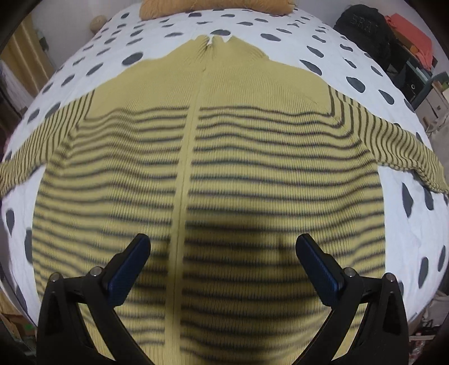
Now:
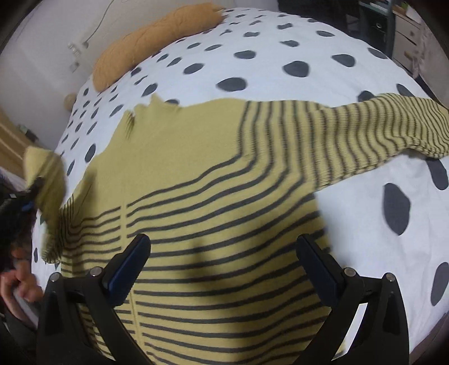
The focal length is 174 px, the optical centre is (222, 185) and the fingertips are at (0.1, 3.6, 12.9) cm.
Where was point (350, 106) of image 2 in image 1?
[394, 126]
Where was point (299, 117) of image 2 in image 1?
[368, 114]
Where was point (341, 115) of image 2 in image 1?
[389, 128]
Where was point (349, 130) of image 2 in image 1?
[389, 139]
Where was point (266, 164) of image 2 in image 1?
[349, 129]
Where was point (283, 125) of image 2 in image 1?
[359, 112]
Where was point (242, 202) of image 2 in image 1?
[331, 146]
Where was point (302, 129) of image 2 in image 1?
[369, 122]
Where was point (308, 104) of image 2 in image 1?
[368, 110]
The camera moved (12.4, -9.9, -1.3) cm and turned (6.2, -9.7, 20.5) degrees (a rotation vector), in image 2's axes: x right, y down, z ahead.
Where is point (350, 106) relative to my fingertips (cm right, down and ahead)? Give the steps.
In image 1: (394, 126)
Lens distortion: too large to triangulate
Depth by eye ≈ 15.7 cm
Right of the camera ≈ 16.1 cm
Down from the camera ≈ -9.9 cm
From the fingertips = (right, down, depth) - fingertips = (16.1, -9.9, 15.7) - (0.1, 3.6, 12.9) = (16.0, -13.5, 2.8) cm
Between the fingers? no
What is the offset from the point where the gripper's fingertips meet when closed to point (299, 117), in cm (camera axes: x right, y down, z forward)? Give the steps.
In image 1: (368, 114)
Lens distortion: too large to triangulate
Depth by eye ≈ 18.0 cm
Right of the camera ≈ 9.1 cm
Down from the camera ≈ -8.0 cm
From the fingertips = (right, down, depth) - fingertips = (9.1, -8.0, 18.0) - (0.1, 3.6, 12.9) = (9.0, -11.6, 5.1) cm
Between the fingers? no
